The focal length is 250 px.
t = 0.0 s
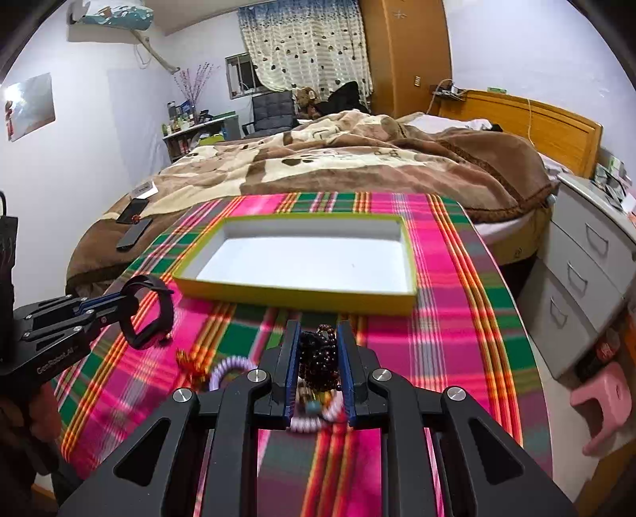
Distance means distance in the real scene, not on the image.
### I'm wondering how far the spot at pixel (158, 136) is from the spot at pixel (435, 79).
Around 265 centimetres.

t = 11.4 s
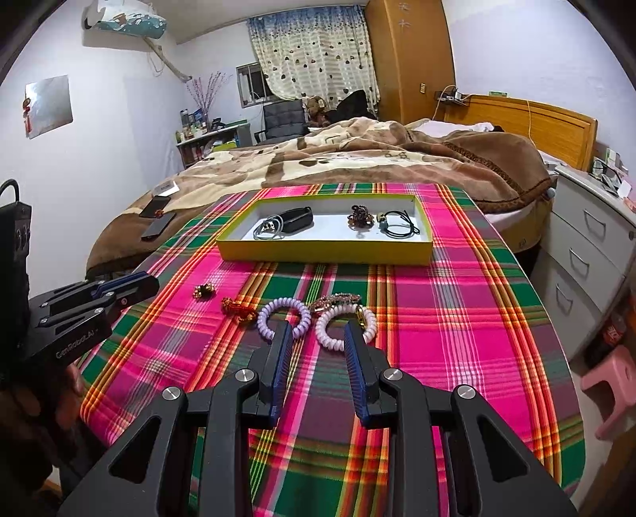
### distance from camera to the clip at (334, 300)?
Around 24 centimetres.

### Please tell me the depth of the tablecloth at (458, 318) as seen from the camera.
Around 20 centimetres.

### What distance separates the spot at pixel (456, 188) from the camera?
Around 47 centimetres.

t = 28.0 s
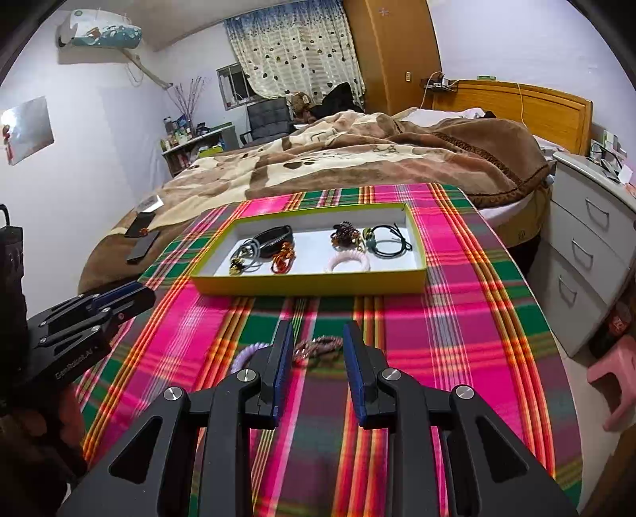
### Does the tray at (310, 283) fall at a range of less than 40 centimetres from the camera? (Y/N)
Y.

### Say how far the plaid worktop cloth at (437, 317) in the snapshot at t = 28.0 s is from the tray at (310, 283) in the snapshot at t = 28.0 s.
Around 13 centimetres.

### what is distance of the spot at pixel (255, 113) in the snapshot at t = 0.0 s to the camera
Around 220 centimetres.

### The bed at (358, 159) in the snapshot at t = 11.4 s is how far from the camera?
Around 91 centimetres.

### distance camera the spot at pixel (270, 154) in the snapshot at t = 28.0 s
Around 109 centimetres.

